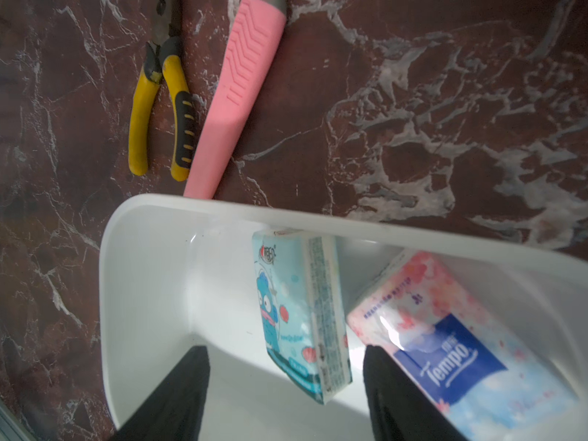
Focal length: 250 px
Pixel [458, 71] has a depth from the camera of 124 millimetres.
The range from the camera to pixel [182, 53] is 186 millimetres.
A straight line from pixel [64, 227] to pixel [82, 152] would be 92 millimetres long.
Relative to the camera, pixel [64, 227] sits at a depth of 280 millimetres.
